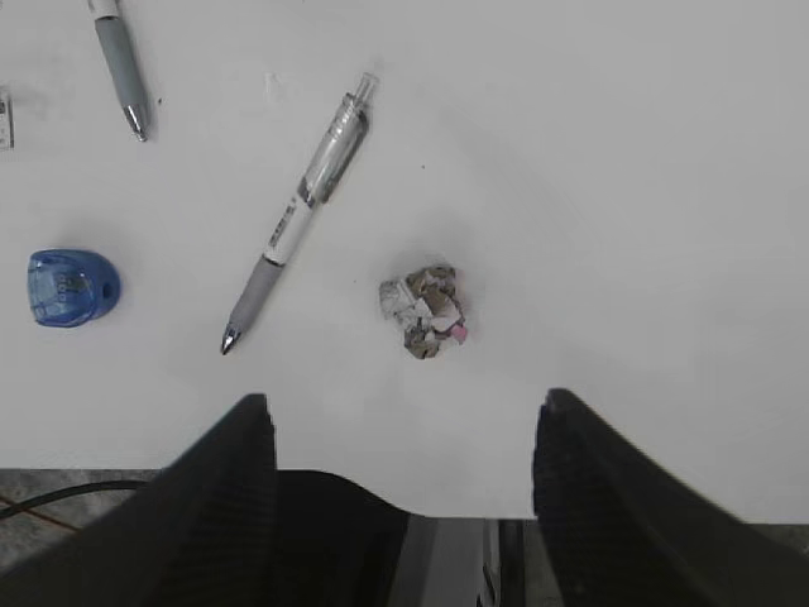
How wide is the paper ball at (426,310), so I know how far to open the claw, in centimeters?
Looks like 3.0 cm.
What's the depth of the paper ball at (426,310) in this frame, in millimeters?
Looks like 265 mm.
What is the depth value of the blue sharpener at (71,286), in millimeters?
The depth is 302 mm.
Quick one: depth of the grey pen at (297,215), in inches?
Roughly 11.2 in.
